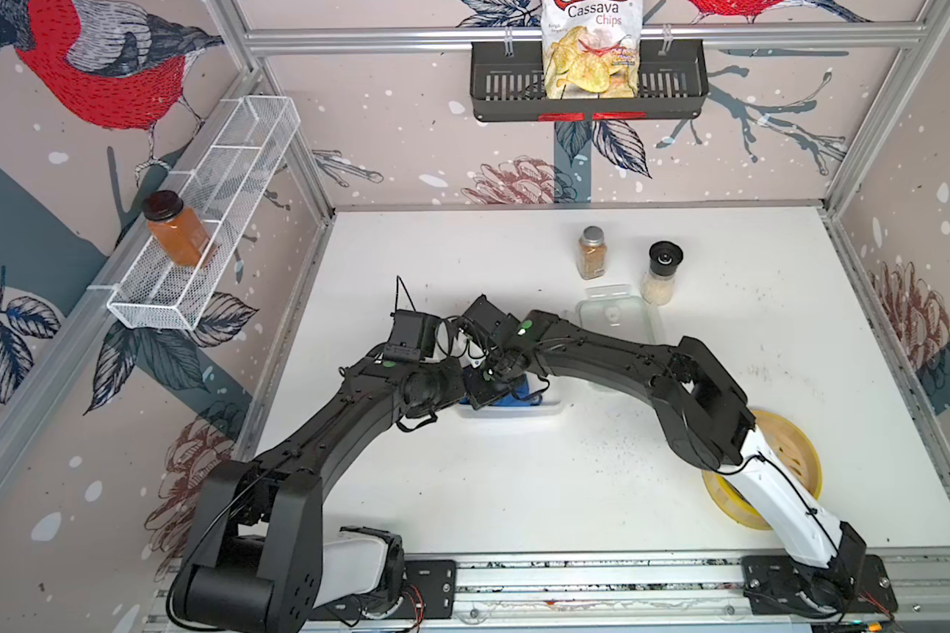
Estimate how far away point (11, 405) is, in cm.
54.1
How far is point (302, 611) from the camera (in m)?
0.441
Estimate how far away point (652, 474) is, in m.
0.851
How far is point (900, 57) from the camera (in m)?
0.986
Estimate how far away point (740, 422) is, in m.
0.611
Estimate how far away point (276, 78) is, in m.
1.020
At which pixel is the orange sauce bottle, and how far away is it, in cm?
(174, 228), 67.0 cm
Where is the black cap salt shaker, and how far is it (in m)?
(665, 257), 0.988 m
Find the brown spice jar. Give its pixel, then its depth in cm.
(593, 247), 104.0 cm
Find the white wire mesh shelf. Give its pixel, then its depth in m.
(222, 176), 0.853 m
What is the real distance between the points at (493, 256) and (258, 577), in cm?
76.4
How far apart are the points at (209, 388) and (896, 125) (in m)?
1.343
